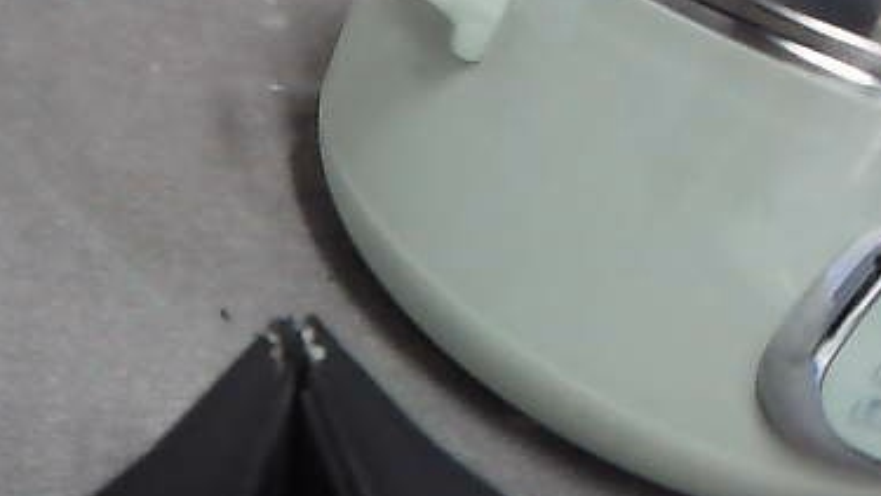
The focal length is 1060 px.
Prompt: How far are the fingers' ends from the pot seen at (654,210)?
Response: Distance is 13.9 cm.

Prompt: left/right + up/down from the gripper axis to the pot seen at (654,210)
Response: Shift 8.2 cm to the right and 2.9 cm down.

